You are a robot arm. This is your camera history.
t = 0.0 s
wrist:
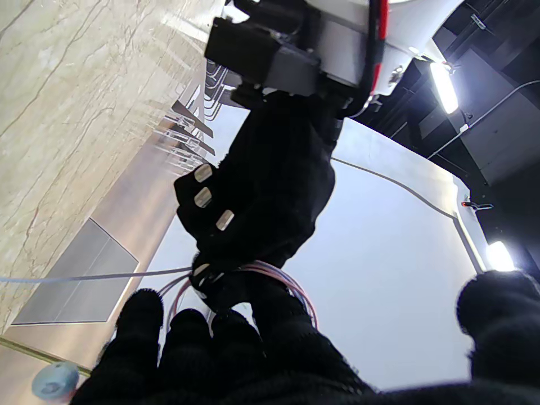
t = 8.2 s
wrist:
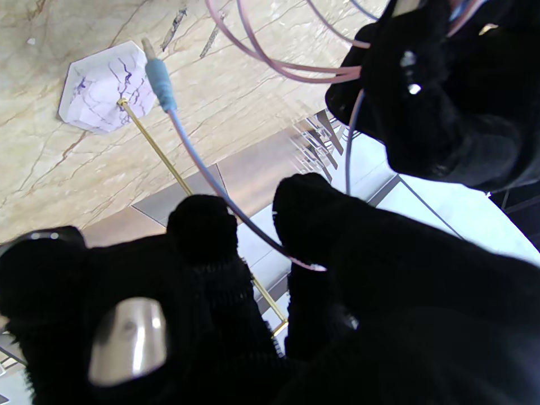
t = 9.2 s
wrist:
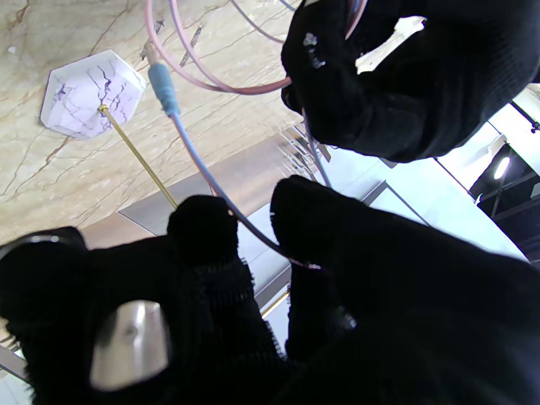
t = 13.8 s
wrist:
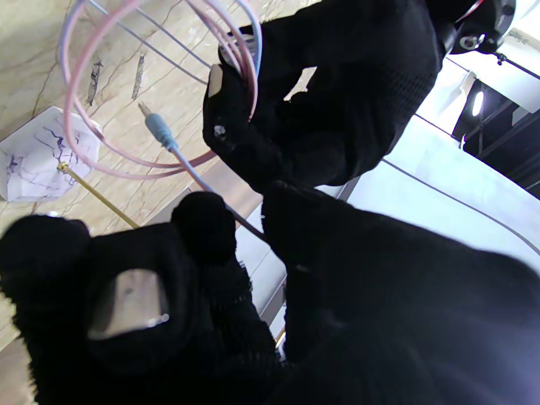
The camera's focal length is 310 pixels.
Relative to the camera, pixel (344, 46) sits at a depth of 12 centimetres.
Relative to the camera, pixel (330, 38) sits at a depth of 12 centimetres.
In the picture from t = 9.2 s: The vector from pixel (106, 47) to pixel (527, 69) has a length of 28 centimetres.
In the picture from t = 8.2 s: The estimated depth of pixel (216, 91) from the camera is 40 centimetres.
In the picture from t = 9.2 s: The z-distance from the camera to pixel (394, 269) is 7 centimetres.
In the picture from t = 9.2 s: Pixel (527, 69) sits 14 centimetres from the camera.
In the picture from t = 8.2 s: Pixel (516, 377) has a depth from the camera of 5 centimetres.
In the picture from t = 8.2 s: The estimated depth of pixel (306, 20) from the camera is 41 centimetres.
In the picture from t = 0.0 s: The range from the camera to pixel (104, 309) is 49 centimetres.
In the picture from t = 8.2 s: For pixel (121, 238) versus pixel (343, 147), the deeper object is pixel (343, 147).
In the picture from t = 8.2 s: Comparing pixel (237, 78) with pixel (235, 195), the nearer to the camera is pixel (237, 78).
